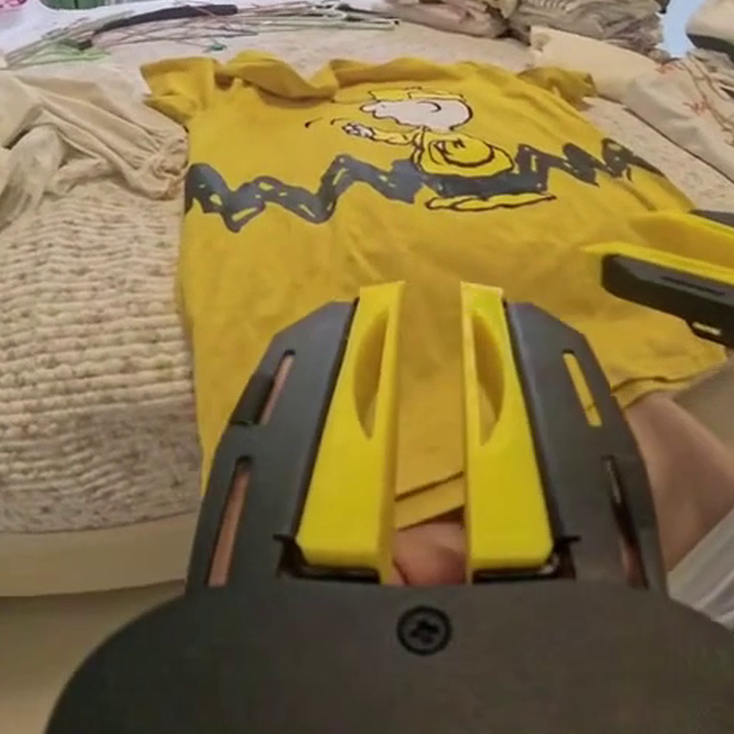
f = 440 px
Input: how far away is the spot at (x=582, y=288) from the spot at (x=265, y=249)
In m, please. Number only.
Output: 0.299
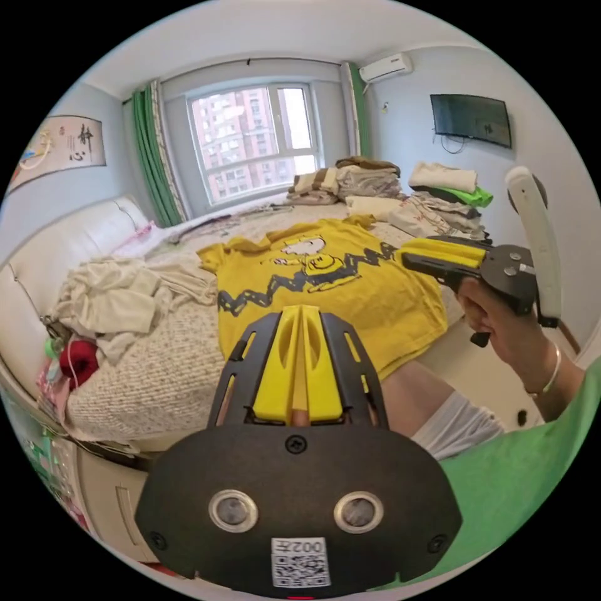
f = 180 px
Input: how far away is the bed near (x=160, y=366) from the yellow shirt near (x=325, y=293)
In m, please. Number only.
Output: 0.439
